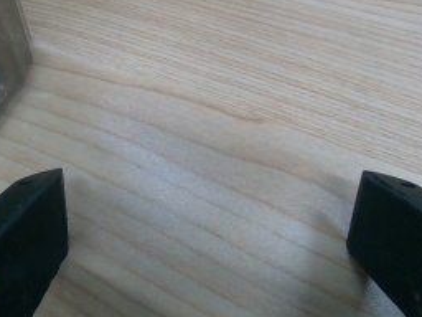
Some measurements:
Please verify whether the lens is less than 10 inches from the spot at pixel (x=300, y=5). yes
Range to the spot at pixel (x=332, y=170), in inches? It's about 5 inches away.
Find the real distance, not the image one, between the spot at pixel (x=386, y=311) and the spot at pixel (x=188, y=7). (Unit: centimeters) It's about 13 centimeters.
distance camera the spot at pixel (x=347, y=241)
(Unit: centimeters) Its depth is about 10 centimeters.
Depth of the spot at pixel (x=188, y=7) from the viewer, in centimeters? That's 15 centimeters.
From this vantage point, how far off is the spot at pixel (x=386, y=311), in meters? It's 0.10 meters away.
